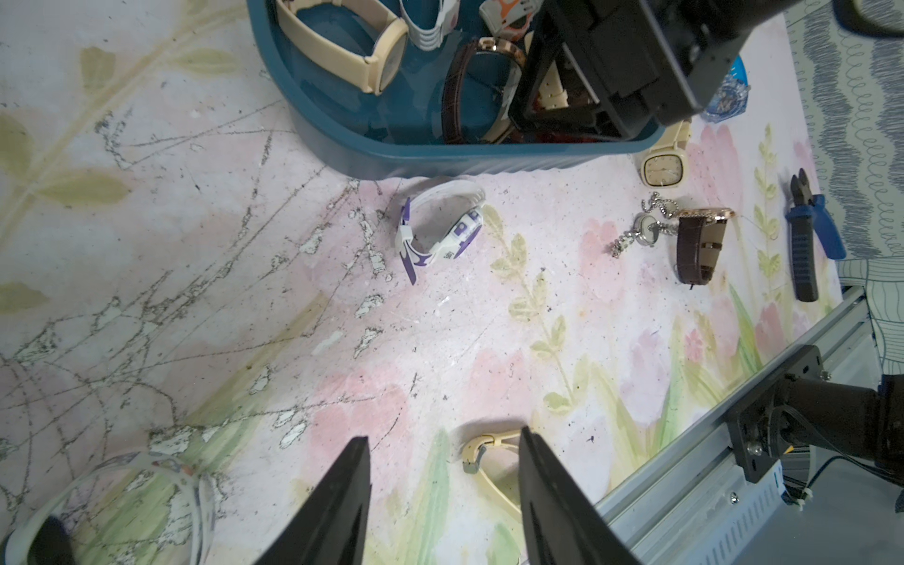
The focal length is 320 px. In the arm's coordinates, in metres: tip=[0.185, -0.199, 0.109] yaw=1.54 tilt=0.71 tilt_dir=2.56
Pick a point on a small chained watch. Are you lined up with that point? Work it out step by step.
Small chained watch: pixel (646, 228)
Going straight down, the gripper lands at: (376, 387)
Error right in the picture ≈ 0.238 m
Error up in the picture ≈ 0.109 m
Picture right, in the arm's axes = (cos(yaw), sin(yaw)) = (cos(1.54), sin(1.54)) = (0.031, 1.000)
Picture up, in the arm's axes = (-sin(yaw), cos(yaw)) = (-1.000, 0.031)
Move = error right * picture right + error up * picture up = 0.238 * (0.031, 1.000) + 0.109 * (-1.000, 0.031) = (-0.102, 0.241) m
Goal = tip + move = (0.185, -0.199) + (-0.102, 0.241) = (0.083, 0.042) m
Distance to move = sqrt((-0.102)^2 + 0.241^2) = 0.262 m
Lined up (within 0.02 m)? 0.262 >= 0.02, so no
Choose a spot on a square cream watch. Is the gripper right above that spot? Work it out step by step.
Square cream watch: pixel (662, 168)
Going straight down, the gripper lands at: (376, 387)
Error right in the picture ≈ 0.242 m
Error up in the picture ≈ 0.156 m
Picture right, in the arm's axes = (cos(yaw), sin(yaw)) = (cos(1.54), sin(1.54)) = (0.031, 1.000)
Picture up, in the arm's axes = (-sin(yaw), cos(yaw)) = (-1.000, 0.031)
Move = error right * picture right + error up * picture up = 0.242 * (0.031, 1.000) + 0.156 * (-1.000, 0.031) = (-0.148, 0.247) m
Goal = tip + move = (0.185, -0.199) + (-0.148, 0.247) = (0.037, 0.048) m
Distance to move = sqrt((-0.148)^2 + 0.247^2) = 0.288 m
Lined up (within 0.02 m)? 0.288 >= 0.02, so no
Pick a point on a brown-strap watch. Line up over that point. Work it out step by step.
Brown-strap watch: pixel (695, 245)
Going straight down, the gripper lands at: (376, 387)
Error right in the picture ≈ 0.276 m
Error up in the picture ≈ 0.095 m
Picture right, in the arm's axes = (cos(yaw), sin(yaw)) = (cos(1.54), sin(1.54)) = (0.031, 1.000)
Picture up, in the arm's axes = (-sin(yaw), cos(yaw)) = (-1.000, 0.031)
Move = error right * picture right + error up * picture up = 0.276 * (0.031, 1.000) + 0.095 * (-1.000, 0.031) = (-0.086, 0.279) m
Goal = tip + move = (0.185, -0.199) + (-0.086, 0.279) = (0.099, 0.080) m
Distance to move = sqrt((-0.086)^2 + 0.279^2) = 0.292 m
Lined up before moving (within 0.02 m)? 0.292 >= 0.02, so no
